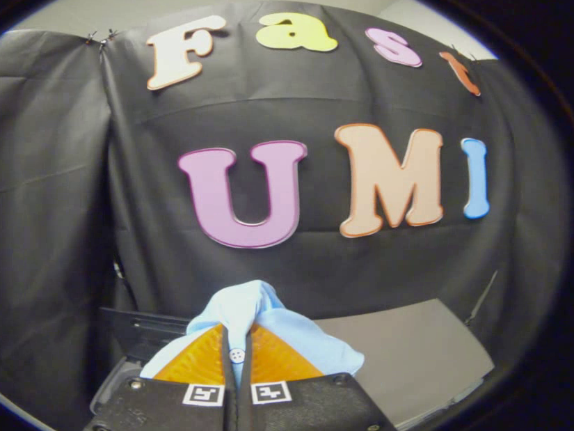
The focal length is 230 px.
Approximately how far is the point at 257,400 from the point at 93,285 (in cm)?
63.4

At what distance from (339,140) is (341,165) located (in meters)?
0.068

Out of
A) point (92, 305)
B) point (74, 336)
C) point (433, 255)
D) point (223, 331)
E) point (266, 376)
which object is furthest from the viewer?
point (433, 255)

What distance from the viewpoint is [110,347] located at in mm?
402

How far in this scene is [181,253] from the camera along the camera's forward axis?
585 mm

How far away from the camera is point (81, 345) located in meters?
0.301

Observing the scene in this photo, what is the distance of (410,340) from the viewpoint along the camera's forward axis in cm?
45.9

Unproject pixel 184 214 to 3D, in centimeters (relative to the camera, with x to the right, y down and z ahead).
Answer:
(-27.2, -0.7, 56.4)

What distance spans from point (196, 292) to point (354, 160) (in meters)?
0.608

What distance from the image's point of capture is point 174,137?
504 millimetres

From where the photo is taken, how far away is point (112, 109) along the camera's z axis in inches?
17.88

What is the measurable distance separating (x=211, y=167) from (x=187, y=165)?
2.54 inches

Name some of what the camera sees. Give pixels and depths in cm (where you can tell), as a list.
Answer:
- washing machine [142,332]: 35.1 cm
- light blue garment [246,304]

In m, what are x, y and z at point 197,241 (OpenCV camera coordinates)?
(-0.242, 0.079, 0.581)

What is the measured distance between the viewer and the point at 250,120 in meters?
0.503

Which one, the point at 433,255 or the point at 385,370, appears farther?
the point at 433,255

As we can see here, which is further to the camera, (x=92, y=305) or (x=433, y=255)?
(x=433, y=255)

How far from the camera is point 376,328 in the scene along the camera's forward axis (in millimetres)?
535
